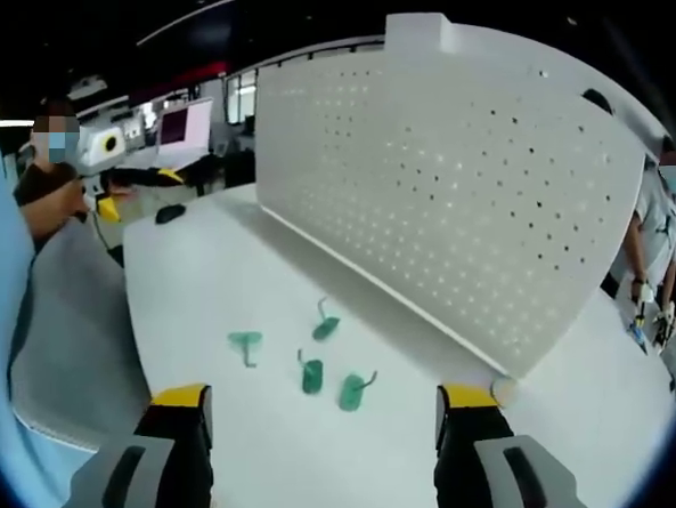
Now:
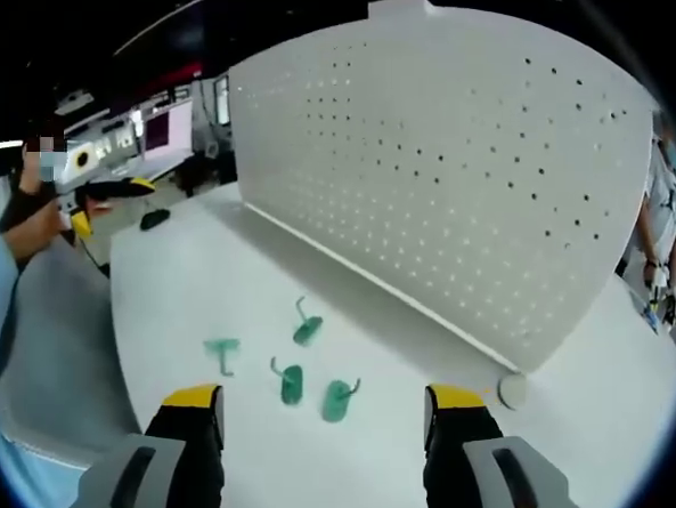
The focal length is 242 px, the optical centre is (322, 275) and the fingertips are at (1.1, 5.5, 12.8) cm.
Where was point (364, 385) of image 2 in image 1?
[379, 378]
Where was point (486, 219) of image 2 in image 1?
[486, 240]
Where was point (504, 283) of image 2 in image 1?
[500, 297]
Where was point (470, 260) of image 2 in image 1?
[471, 275]
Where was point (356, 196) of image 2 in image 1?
[370, 210]
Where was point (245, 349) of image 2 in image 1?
[266, 343]
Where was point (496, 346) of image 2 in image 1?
[490, 352]
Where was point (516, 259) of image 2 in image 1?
[512, 277]
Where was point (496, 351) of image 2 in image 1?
[490, 356]
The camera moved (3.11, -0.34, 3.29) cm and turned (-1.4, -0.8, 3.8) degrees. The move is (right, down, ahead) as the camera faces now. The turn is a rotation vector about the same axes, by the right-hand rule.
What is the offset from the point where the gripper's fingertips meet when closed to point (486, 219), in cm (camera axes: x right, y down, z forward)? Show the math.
Match in image 1: (486, 240)
Lens distortion: too large to triangulate
Depth: about 19.8 cm
Right of the camera: about 16.4 cm
Down from the camera: about -5.6 cm
From the fingertips = (right, down, depth) - fingertips = (16.4, -5.6, 19.8) - (1.1, 5.5, 12.8) = (15.3, -11.1, 7.0) cm
Between the fingers? no
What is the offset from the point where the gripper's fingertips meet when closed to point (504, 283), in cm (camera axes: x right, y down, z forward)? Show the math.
Match in image 1: (500, 297)
Lens distortion: too large to triangulate
Depth: about 20.8 cm
Right of the camera: about 19.7 cm
Down from the camera: about 0.9 cm
From the fingertips = (right, down, depth) - fingertips = (19.7, 0.9, 20.8) - (1.1, 5.5, 12.8) = (18.6, -4.6, 8.0) cm
Between the fingers? no
